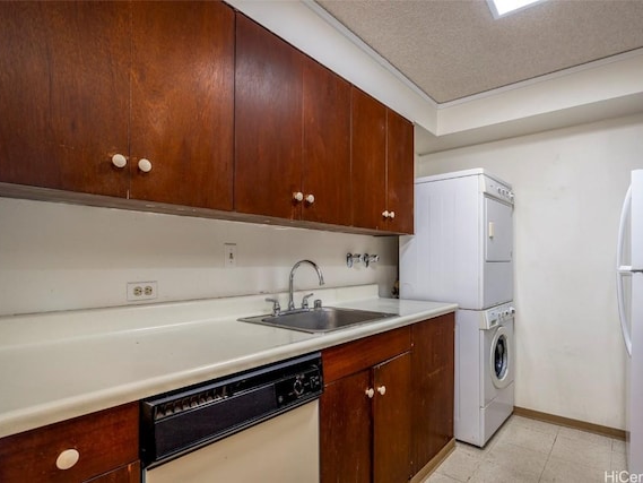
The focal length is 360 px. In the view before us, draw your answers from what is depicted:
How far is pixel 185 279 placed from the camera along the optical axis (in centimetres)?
166

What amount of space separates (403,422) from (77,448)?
1.48 m

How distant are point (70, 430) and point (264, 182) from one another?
3.37 ft

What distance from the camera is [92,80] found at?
1060mm

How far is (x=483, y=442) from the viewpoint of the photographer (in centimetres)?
228

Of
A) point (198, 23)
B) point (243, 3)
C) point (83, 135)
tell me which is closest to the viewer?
point (83, 135)

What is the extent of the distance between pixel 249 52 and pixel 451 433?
246 centimetres

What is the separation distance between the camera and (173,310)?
1.56 meters

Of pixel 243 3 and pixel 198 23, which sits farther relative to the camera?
pixel 243 3

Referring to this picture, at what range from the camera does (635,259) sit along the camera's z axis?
5.65 ft

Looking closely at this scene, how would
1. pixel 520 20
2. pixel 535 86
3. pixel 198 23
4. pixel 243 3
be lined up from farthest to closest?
pixel 535 86, pixel 520 20, pixel 243 3, pixel 198 23

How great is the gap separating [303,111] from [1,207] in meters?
1.18

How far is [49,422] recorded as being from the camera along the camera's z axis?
75 centimetres

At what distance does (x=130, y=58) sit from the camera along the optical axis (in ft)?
3.75

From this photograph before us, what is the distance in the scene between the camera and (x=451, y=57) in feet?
7.35

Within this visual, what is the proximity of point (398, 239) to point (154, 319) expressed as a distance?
2009 mm

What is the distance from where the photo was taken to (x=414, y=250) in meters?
2.62

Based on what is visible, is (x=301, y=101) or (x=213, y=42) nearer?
(x=213, y=42)

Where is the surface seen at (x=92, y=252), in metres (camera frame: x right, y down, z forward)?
(-0.86, 0.04, 1.39)

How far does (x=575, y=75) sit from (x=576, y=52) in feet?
0.73

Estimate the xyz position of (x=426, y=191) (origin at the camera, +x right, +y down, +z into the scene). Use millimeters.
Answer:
(758, -358, 2569)

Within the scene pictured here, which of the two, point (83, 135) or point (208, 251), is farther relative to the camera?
point (208, 251)

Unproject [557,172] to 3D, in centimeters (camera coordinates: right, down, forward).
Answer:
(182, -53, 271)
